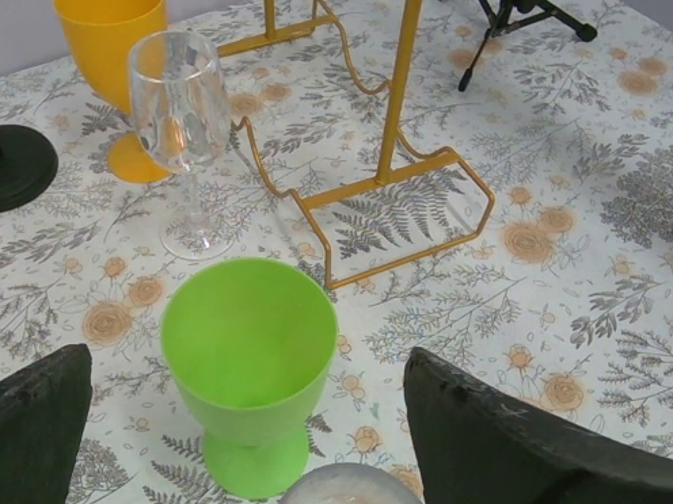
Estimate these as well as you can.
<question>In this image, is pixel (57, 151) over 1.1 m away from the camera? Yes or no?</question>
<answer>no</answer>
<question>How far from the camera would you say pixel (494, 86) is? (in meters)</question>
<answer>approximately 0.674 m</answer>
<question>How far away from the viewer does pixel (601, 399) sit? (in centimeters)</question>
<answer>approximately 45.2 cm</answer>
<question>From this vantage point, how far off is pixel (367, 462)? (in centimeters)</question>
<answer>approximately 39.9 cm</answer>
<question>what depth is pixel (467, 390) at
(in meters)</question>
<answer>approximately 0.112 m</answer>
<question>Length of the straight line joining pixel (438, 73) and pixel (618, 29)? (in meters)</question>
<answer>approximately 0.241 m</answer>
